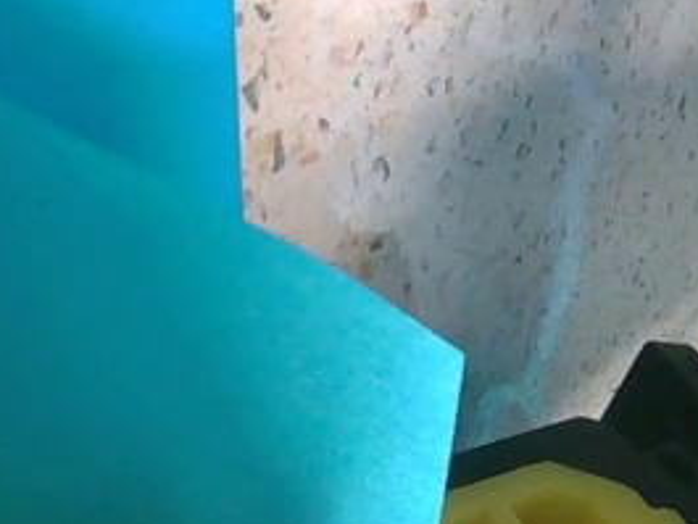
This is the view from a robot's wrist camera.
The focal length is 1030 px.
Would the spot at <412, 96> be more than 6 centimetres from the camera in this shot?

Yes.

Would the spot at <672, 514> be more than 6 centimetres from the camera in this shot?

Yes.

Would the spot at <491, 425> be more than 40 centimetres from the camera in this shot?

No.

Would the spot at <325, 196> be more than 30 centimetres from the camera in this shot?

No.

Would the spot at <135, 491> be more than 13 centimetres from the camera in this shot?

No.

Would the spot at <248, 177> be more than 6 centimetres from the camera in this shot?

Yes.

